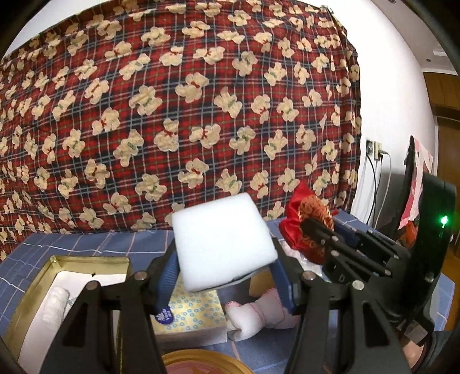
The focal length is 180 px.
From the middle of the image, which direction, left or right, should a sideways sweep go so that it reaches the border having never met the gold tray at (107, 263)?
right
If the gold tray at (107, 263) had to be moved to sit on the centre marker, should it go left or right?
right
